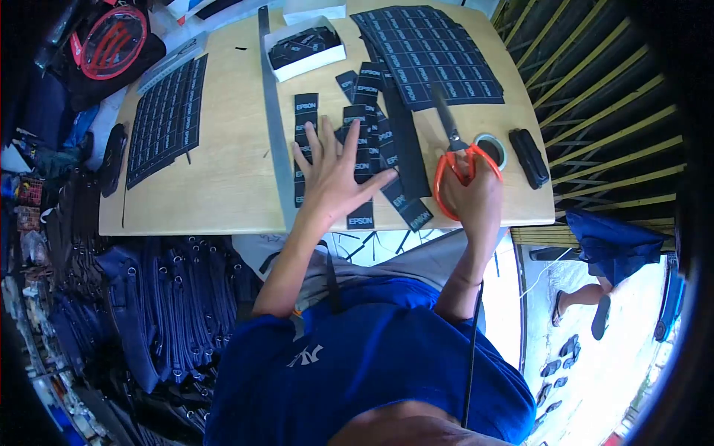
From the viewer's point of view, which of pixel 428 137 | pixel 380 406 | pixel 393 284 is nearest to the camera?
pixel 380 406

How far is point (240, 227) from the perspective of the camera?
13.46 inches

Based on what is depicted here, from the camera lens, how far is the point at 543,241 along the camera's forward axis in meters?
0.733

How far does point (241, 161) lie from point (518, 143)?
1.578 feet

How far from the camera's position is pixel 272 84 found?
1.156 ft

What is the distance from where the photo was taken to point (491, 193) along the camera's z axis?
0.238 m

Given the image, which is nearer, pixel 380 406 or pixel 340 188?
pixel 380 406

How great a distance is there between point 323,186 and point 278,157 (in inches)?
4.56

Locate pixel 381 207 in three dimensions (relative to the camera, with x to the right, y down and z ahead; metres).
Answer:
(0.054, -0.026, 0.324)

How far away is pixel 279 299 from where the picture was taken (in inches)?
12.46

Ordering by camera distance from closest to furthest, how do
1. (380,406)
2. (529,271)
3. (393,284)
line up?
(380,406) < (393,284) < (529,271)

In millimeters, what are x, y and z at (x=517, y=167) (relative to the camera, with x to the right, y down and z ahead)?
(296, -98, 298)

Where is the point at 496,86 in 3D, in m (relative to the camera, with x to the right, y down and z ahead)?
(0.295, -0.267, 0.305)

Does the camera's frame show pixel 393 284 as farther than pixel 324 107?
Yes

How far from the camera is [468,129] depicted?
317mm

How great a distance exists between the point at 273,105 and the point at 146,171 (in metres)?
0.352

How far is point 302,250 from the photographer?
0.949ft

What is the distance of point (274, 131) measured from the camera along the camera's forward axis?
347mm

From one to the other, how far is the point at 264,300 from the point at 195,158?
297 mm

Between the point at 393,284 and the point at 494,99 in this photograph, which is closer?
the point at 494,99

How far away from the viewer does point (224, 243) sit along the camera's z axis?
768mm

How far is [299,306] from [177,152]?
0.473 meters

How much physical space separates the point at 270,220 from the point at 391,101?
273 millimetres
